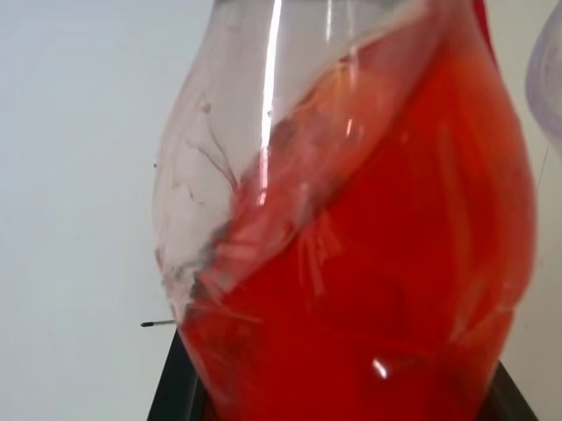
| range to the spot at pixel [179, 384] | 6.3 centimeters |
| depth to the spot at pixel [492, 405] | 7.0 centimeters |
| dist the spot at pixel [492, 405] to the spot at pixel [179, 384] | 6.3 centimeters |
